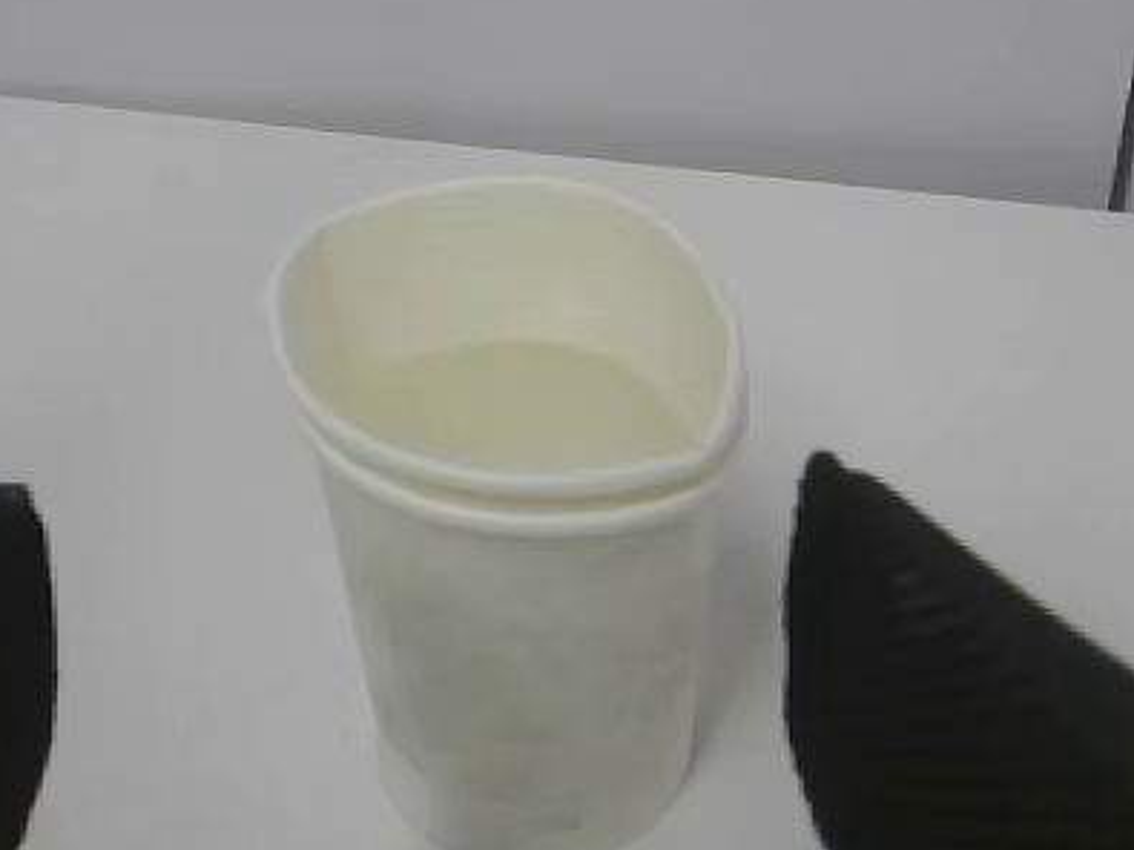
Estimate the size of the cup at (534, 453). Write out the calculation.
True span ≈ 10.6 cm
Edge pixels: (468, 183), (628, 839)
Span in the image = √((628 - 468)² + (839 - 183)²) = 675 px
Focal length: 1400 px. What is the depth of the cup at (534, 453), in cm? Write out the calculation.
Distance from the camera = focal length · true span / span in the image = 1400 · 10.6 / 675 = 22.0 cm
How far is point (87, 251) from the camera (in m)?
0.402
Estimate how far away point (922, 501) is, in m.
0.283
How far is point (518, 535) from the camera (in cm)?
17.0
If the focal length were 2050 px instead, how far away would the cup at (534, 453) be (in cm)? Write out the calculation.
Distance from the camera = focal length · true span / span in the image = 2050 · 10.6 / 675 = 32.2 cm
